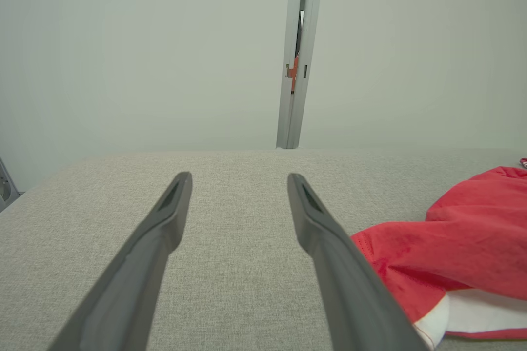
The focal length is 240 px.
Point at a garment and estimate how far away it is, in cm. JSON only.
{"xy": [456, 262], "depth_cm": 18.6}
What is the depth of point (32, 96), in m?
0.718
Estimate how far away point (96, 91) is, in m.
0.716
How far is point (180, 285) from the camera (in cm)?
22.2
